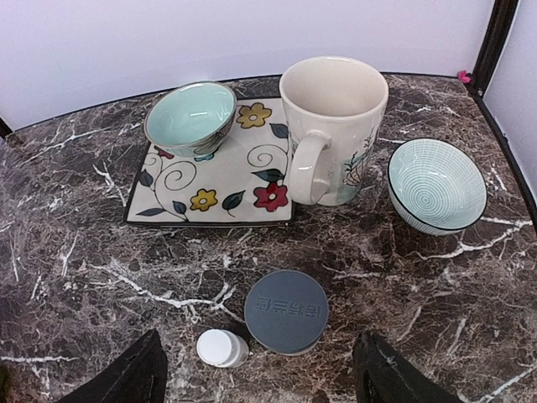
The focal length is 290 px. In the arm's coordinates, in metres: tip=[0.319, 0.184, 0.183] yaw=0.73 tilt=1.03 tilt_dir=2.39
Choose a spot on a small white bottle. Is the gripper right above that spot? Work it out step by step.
Small white bottle: pixel (222, 348)
Going straight down, the gripper lands at: (279, 356)
Gap right in the image ≈ -0.047 m
Gap up in the image ≈ 0.009 m
Image right, in the arm's axes = (cos(yaw), sin(yaw)) = (cos(0.73), sin(0.73)) = (0.745, 0.667)
Image up, in the arm's axes = (-sin(yaw), cos(yaw)) = (-0.667, 0.745)
Move = gap right · image right + gap up · image up = -0.047 · (0.745, 0.667) + 0.009 · (-0.667, 0.745) = (-0.041, -0.025) m
New position = tip + move = (0.319, 0.184) + (-0.041, -0.025) = (0.278, 0.159) m
Distance to move = √((-0.041)² + (-0.025)²) = 0.048 m
Lined up (within 0.02 m)? 0.048 ≥ 0.02, so no
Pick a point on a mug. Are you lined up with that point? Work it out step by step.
Mug: pixel (334, 96)
Going straight down, the gripper lands at: (279, 356)
Gap right in the image ≈ 0.063 m
Gap up in the image ≈ 0.222 m
Image right, in the arm's axes = (cos(yaw), sin(yaw)) = (cos(0.73), sin(0.73)) = (0.745, 0.667)
Image up, in the arm's axes = (-sin(yaw), cos(yaw)) = (-0.667, 0.745)
Move = gap right · image right + gap up · image up = 0.063 · (0.745, 0.667) + 0.222 · (-0.667, 0.745) = (-0.101, 0.207) m
New position = tip + move = (0.319, 0.184) + (-0.101, 0.207) = (0.218, 0.391) m
Distance to move = √((-0.101)² + 0.207²) = 0.230 m
Lined up (within 0.02 m)? 0.230 ≥ 0.02, so no
